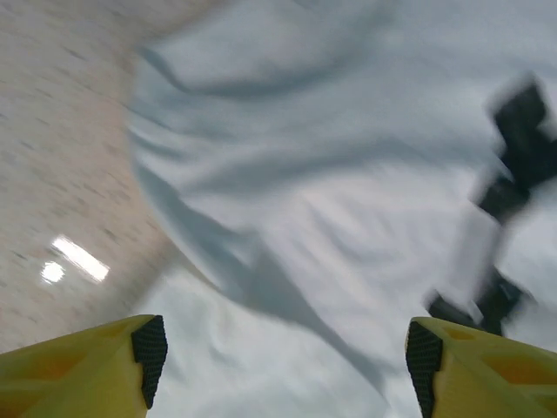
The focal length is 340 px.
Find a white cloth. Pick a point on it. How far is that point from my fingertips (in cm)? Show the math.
Where the fingertips would meet: pixel (283, 333), depth ≈ 9.3 cm
White cloth: pixel (314, 138), depth ≈ 19.2 cm
Ahead = object depth - fingertip depth = 19.2 - 9.3 = 9.9 cm
Right of the fingertips ≈ 1.9 cm
Down from the fingertips ≈ -7.4 cm
Straight-line distance = √(ahead² + right² + down²) = √(9.9² + 1.9² + (-7.4)²) = 12.5 cm
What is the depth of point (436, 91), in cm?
20.0
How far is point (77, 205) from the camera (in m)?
0.17
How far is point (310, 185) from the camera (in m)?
0.20
